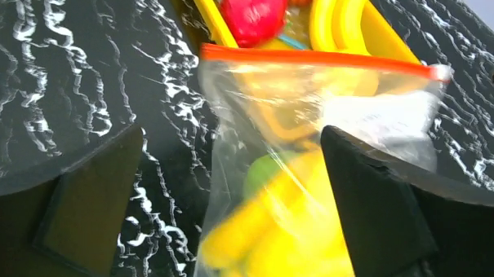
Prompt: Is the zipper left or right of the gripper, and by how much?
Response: right: 1.9 cm

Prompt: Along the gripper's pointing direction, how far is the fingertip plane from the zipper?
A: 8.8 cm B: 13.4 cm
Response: B

